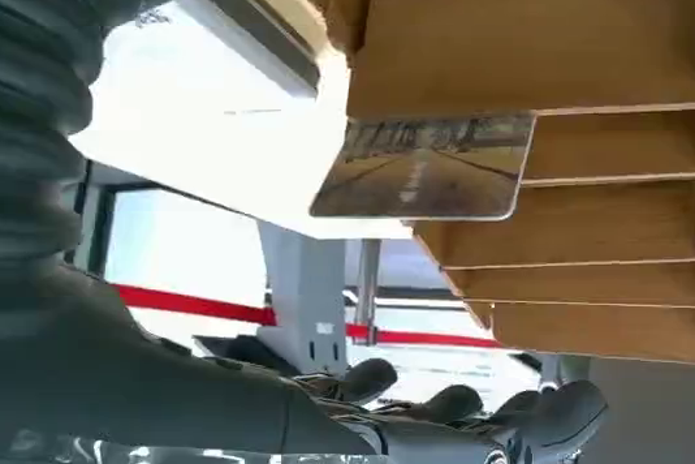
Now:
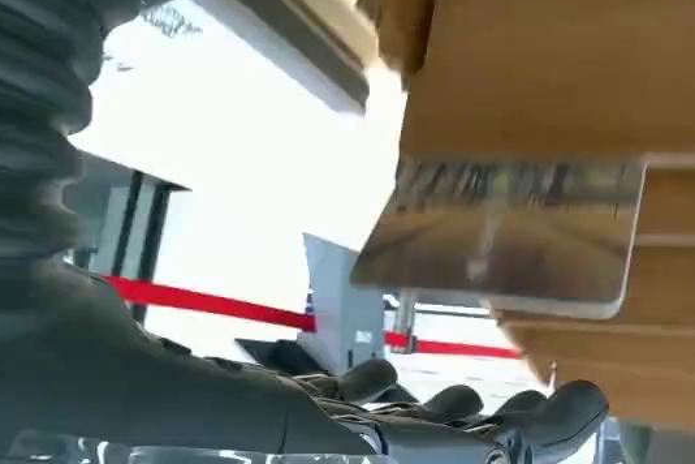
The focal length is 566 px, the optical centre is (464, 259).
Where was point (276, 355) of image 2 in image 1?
[236, 350]
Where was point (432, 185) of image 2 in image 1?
[373, 140]
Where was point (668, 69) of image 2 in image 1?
[549, 43]
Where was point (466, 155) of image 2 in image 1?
[398, 113]
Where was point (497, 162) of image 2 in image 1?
[424, 118]
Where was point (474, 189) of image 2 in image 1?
[406, 141]
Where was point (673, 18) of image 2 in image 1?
[553, 4]
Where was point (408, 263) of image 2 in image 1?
[354, 197]
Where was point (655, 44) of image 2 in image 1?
[540, 24]
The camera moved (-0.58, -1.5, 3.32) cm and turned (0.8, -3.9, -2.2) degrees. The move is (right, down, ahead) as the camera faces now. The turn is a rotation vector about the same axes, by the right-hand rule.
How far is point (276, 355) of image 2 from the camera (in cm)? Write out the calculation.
Same point in image 1: (236, 350)
Lens distortion: small
Corrected for the turn = (236, 350) rotated by (-0.8, 3.9, 2.2) degrees = (276, 348)
Parallax in y = 348 - 355 = -7 px, too small to triangulate
Depth ≈ 147.1 cm
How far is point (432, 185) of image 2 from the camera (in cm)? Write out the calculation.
Same point in image 1: (373, 140)
Lens distortion: small
Corrected for the turn = (373, 140) rotated by (-0.8, 3.9, 2.2) degrees = (417, 147)
Parallax in y = 147 - 185 = -38 px
Pixels from centre = 147 - 259 = -112 px
Depth = (focal length * move down - pixels from centre * move ahead) / parallax = (566 * (-1.5) - (-112) * 3.32) / (-38) = (-849 - (-371.84)) / (-38) = -477.16 / (-38) = 12.6 cm
